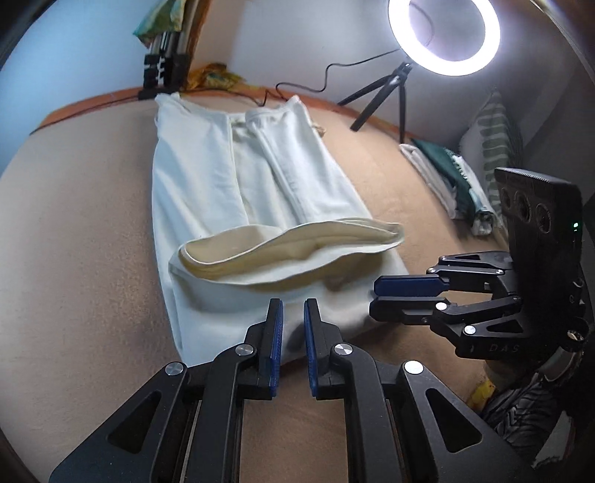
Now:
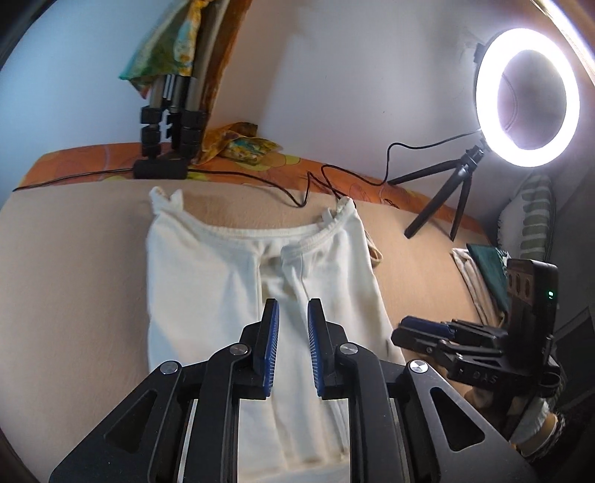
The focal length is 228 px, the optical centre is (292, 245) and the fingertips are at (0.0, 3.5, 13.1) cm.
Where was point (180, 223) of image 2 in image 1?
[179, 103]
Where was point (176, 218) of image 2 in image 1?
[176, 101]
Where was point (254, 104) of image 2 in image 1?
[223, 51]
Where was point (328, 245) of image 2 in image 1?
[277, 114]
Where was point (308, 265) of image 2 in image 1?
[263, 122]
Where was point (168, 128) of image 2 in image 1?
[161, 71]
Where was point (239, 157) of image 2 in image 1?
[214, 86]
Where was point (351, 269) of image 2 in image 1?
[297, 128]
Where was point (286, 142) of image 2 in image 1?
[248, 75]
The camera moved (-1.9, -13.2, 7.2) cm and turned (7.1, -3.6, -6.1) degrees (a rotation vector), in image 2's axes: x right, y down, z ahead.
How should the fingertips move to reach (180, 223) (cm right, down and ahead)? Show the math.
In image 1: (179, 103)
Lens distortion: too large to triangulate
Depth ≈ 15.9 cm
Right of the camera ≈ -8.6 cm
Down from the camera ≈ -1.7 cm
Offset = (right, down, depth) − fingertips = (-8.6, -1.7, 15.9) − (0.0, 3.5, 13.1) = (-8.6, -5.2, 2.8) cm
Between the fingers? no
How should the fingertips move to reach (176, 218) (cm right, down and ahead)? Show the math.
In image 1: (176, 101)
Lens distortion: too large to triangulate
Depth ≈ 15.8 cm
Right of the camera ≈ -9.0 cm
Down from the camera ≈ -2.1 cm
Offset = (right, down, depth) − fingertips = (-9.0, -2.1, 15.8) − (0.0, 3.5, 13.1) = (-9.0, -5.6, 2.7) cm
Between the fingers? no
